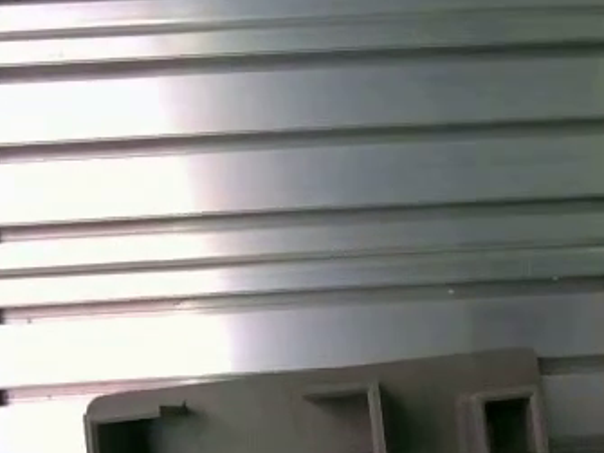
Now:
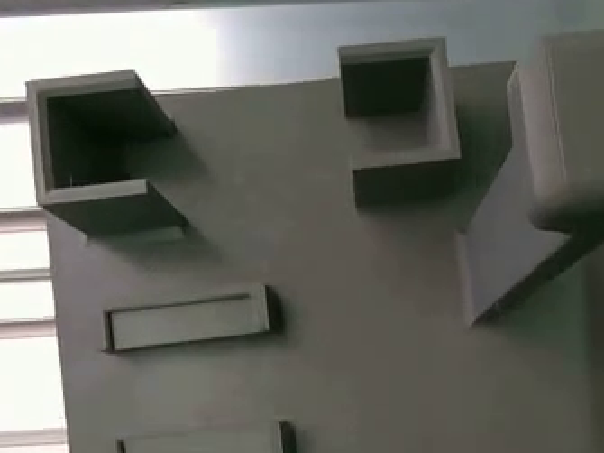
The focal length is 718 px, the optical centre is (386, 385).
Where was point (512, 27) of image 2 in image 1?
[437, 327]
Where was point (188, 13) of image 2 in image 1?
[194, 318]
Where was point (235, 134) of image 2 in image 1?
[230, 415]
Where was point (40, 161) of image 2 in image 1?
out of view
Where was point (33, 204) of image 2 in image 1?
out of view
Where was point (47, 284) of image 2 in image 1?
out of view
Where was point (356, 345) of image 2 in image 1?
out of view
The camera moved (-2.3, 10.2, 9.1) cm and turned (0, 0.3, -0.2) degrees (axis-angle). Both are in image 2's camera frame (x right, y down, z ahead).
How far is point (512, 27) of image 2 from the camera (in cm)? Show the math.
In image 1: (437, 327)
Lens distortion: small
Without the rotation = (437, 327) rotated by (0, -0.3, 0.2) degrees = (433, 327)
Disparity in y = 327 − 27 = 300 px
Pixels from centre = 327 − 385 = -58 px
Depth = (focal length × move down − pixels from centre × move ahead) / disparity = (718 × 10.2 − (-58) × 9.1) / 300 = (7323.6 − (-527.8)) / 300 = 7851.4 / 300 = 26.2 cm
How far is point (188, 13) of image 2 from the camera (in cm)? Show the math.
In image 1: (194, 318)
Lens distortion: small
Without the rotation = (194, 318) rotated by (0, -0.3, 0.2) degrees = (190, 317)
Disparity in y = 317 − 13 = 304 px
Pixels from centre = 317 − 385 = -68 px
Depth = (focal length × move down − pixels from centre × move ahead) / disparity = (718 × 10.2 − (-68) × 9.1) / 304 = (7323.6 − (-618.8)) / 304 = 7942.4 / 304 = 26.1 cm
